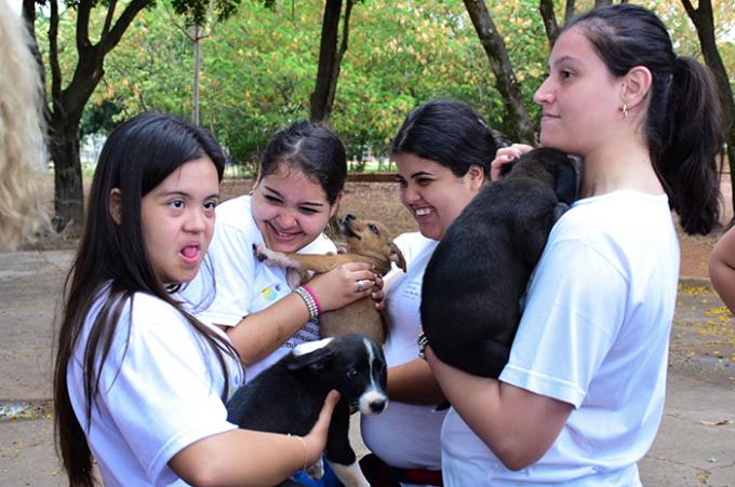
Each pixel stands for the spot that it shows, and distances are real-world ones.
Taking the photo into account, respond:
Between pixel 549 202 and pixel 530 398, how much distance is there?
593mm

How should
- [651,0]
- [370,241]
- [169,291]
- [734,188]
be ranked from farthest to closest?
[651,0]
[734,188]
[370,241]
[169,291]

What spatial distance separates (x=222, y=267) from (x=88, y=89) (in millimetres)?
14997

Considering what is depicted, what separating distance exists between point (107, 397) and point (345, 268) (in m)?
1.45

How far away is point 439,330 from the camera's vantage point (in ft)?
7.29

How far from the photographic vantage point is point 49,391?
6.87m

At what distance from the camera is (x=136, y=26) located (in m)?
31.4

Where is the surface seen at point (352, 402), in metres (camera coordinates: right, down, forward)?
(-0.05, 0.50, 2.72)

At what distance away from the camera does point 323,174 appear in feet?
10.5

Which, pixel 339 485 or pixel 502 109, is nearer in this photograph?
pixel 339 485

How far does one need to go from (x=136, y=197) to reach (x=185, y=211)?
130 mm

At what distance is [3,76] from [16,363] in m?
6.71

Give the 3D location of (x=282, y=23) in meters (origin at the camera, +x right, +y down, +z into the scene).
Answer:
(-2.62, -6.82, 26.48)

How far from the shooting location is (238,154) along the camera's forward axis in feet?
104

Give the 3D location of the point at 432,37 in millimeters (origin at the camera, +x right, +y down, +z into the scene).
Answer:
(2021, -6380, 26469)

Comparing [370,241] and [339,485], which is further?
[370,241]

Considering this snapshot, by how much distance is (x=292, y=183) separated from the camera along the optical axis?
314 cm

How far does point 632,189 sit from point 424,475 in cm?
130

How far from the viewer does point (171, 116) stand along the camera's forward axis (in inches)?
93.2

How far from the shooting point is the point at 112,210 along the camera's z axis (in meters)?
2.21

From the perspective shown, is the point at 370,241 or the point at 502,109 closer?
the point at 370,241

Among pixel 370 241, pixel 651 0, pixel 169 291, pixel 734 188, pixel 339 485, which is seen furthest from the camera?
pixel 651 0

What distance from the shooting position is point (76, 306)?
2.14m
